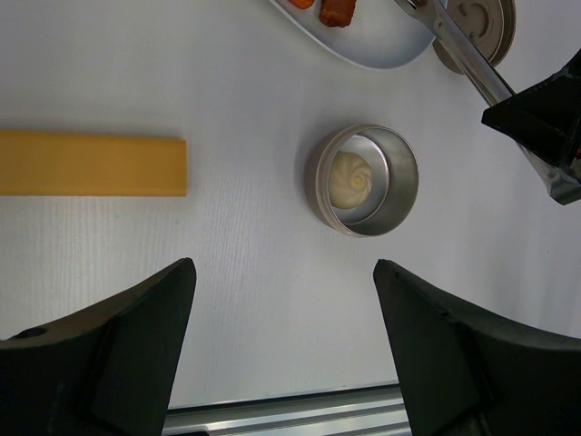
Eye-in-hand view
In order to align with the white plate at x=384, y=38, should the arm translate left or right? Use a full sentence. In this image, the white plate at x=384, y=38 sits on the gripper's right.
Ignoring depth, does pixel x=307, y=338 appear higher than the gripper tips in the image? No.
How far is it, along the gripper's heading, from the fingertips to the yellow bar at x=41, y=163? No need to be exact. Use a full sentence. The approach-axis offset between the TCP and the yellow bar at x=41, y=163 is 13 centimeters.
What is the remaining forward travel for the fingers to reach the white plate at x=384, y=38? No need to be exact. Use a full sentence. The axial distance from the jaws to the white plate at x=384, y=38 is 31 centimeters.
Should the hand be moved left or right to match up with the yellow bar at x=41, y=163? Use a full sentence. Relative to the gripper, the yellow bar at x=41, y=163 is on the left.
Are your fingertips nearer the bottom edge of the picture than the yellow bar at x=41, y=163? Yes.
